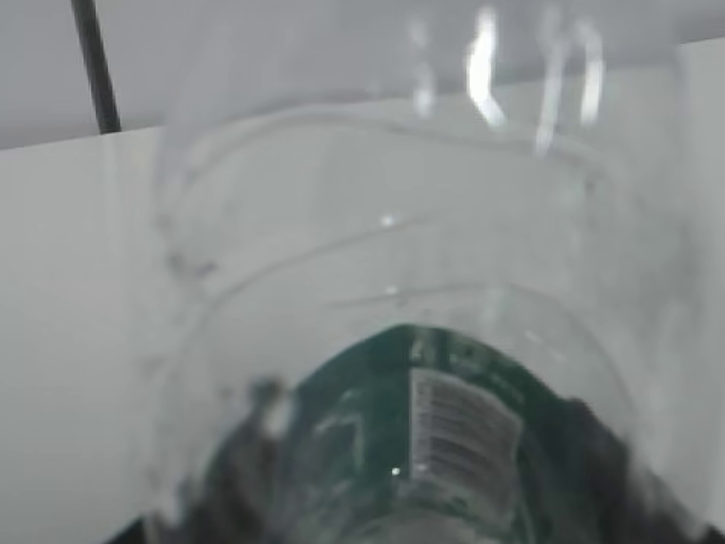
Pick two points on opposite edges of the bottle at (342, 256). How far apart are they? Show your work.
True size ≈ 19.2 cm
Edge pixels: (143, 256), (709, 256)
Size in the image = 709 - 143 = 566 px
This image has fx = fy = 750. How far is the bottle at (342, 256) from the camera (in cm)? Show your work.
Distance from the camera = focal length * true size / size in the image = 750 * 19.2 / 566 = 25.4 cm
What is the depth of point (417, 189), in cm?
28.4
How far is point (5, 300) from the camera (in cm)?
22.4
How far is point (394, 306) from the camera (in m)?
0.233
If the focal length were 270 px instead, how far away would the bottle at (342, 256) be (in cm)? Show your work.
Distance from the camera = focal length * true size / size in the image = 270 * 19.2 / 566 = 9.2 cm
